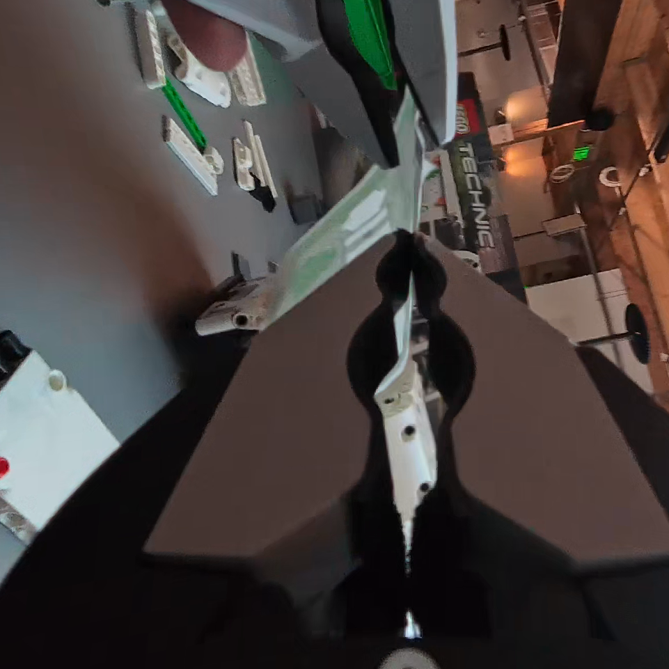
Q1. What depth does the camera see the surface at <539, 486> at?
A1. 7.0 centimeters.

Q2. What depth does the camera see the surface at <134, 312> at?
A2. 24.4 centimeters.

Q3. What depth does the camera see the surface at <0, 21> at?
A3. 20.3 centimeters.

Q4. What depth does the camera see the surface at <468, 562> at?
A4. 7.6 centimeters.

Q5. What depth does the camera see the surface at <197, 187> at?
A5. 32.3 centimeters.

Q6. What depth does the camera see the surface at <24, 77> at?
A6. 21.0 centimeters.

